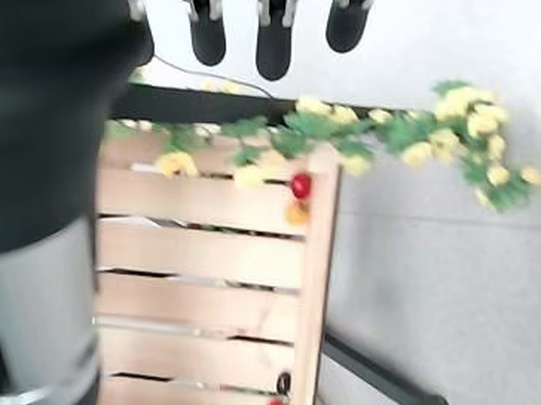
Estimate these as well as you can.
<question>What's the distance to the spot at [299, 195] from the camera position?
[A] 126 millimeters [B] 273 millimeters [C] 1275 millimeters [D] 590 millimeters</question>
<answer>[D]</answer>
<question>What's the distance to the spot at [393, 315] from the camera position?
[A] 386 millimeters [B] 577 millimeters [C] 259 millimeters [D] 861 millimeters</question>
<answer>[D]</answer>
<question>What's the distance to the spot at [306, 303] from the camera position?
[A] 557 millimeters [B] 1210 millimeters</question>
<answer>[A]</answer>
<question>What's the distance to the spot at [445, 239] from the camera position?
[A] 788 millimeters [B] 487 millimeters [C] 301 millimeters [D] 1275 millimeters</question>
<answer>[A]</answer>
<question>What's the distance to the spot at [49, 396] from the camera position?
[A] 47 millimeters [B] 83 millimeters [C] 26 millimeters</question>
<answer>[B]</answer>
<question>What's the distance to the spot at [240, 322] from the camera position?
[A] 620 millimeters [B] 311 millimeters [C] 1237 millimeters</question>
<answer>[A]</answer>
